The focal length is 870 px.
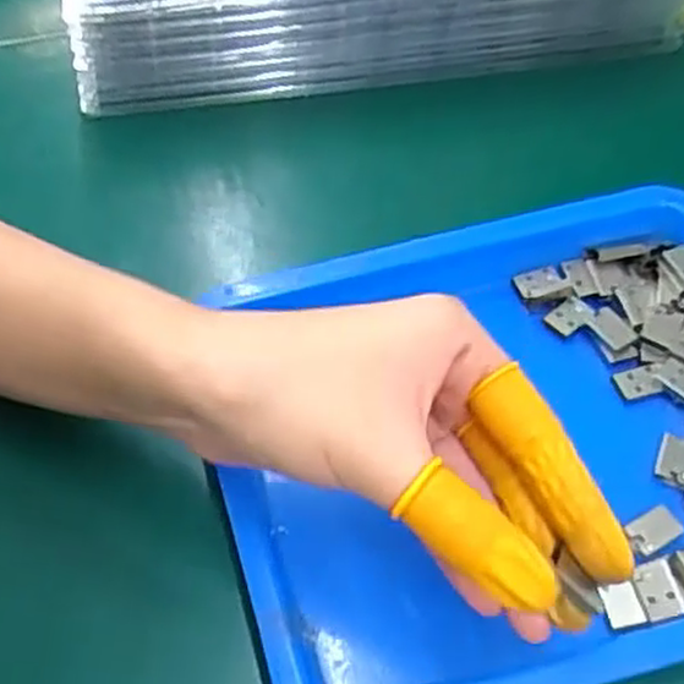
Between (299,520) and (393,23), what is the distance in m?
0.240

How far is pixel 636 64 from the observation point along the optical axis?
0.448m

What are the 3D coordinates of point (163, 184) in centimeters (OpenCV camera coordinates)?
(-9.5, -8.3, 45.1)

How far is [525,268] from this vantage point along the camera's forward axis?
14.35 inches

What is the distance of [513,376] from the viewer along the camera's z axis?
0.248 metres

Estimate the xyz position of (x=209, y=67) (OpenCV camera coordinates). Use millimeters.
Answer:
(-64, -130, 412)

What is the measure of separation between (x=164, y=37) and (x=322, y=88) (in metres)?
0.081

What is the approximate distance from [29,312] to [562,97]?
0.303 m

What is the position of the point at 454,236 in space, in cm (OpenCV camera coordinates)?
(4.3, -4.1, 35.2)

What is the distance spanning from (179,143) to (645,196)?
218 mm

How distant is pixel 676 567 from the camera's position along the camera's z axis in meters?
0.299

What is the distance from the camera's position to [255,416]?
0.232 metres

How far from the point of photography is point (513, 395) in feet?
0.811

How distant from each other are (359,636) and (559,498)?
9.4 cm

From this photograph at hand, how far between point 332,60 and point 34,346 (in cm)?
22.7

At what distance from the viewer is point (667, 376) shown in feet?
1.113

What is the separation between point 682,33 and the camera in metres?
0.442

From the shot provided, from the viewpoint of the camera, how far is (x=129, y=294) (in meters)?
0.259
